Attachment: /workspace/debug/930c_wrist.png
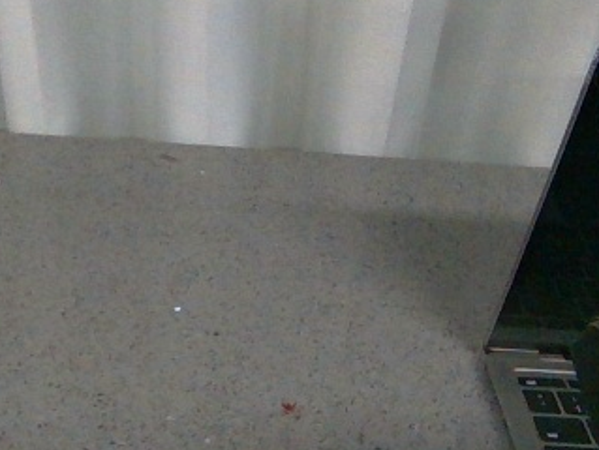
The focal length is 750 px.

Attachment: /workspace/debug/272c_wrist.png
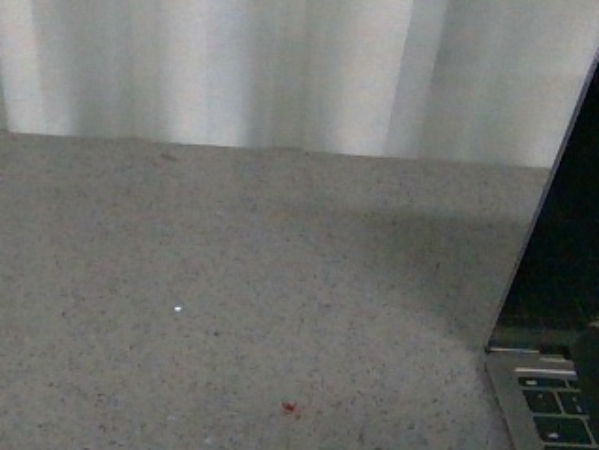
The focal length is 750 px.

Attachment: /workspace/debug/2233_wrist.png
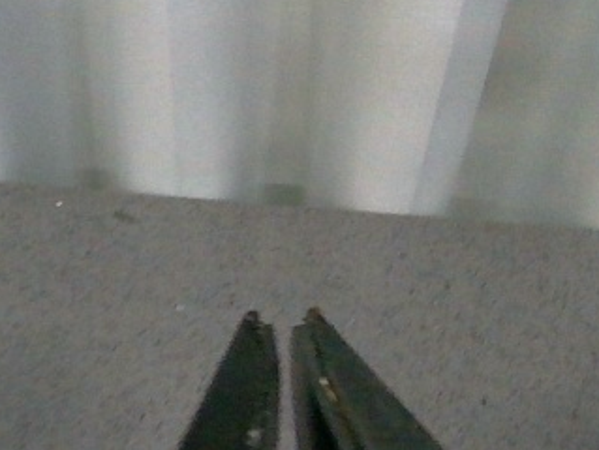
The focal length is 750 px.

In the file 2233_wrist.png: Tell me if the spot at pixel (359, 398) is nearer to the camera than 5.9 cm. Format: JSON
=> {"result": false}
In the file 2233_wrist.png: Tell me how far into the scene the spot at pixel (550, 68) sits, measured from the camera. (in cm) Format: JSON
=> {"result_cm": 47.1}
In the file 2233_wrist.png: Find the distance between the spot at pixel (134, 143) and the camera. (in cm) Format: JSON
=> {"result_cm": 46.9}
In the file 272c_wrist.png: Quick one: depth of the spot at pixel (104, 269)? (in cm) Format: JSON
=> {"result_cm": 49.2}
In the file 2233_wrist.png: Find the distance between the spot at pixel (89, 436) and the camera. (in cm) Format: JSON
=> {"result_cm": 34.0}
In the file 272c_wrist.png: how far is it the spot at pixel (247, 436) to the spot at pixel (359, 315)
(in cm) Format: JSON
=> {"result_cm": 12.3}
